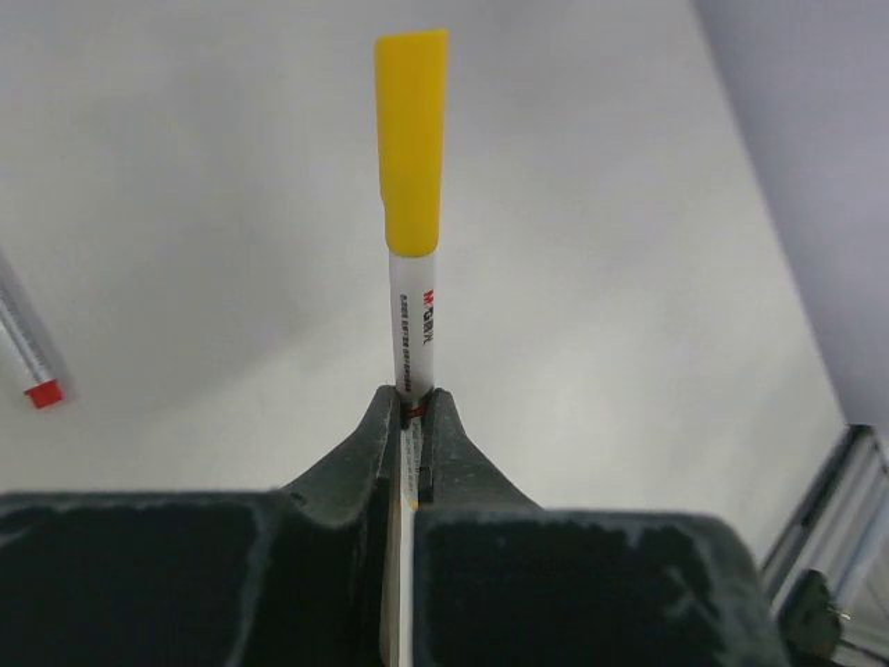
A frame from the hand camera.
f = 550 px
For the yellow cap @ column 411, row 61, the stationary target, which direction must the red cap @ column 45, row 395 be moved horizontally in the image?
right
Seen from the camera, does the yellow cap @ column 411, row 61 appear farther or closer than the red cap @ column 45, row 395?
closer
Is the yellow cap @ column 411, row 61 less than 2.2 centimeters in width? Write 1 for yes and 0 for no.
1
